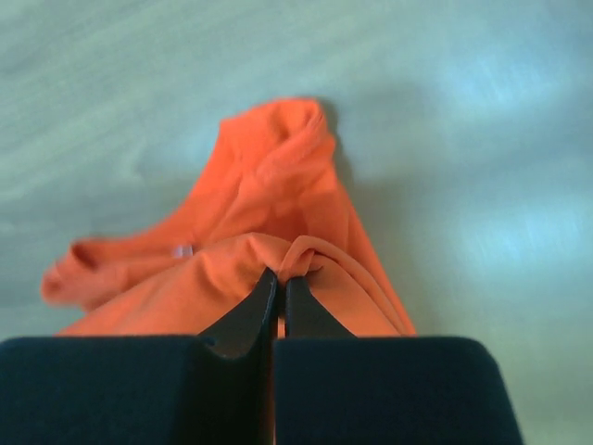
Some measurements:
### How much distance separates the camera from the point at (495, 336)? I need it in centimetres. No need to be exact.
23 cm

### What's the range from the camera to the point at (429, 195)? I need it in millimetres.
212 mm

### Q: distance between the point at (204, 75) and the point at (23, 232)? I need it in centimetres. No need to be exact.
22 cm

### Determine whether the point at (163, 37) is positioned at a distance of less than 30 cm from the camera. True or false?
True

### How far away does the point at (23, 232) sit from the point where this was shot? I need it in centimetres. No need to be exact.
31 cm

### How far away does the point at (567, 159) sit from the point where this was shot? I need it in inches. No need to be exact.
7 in

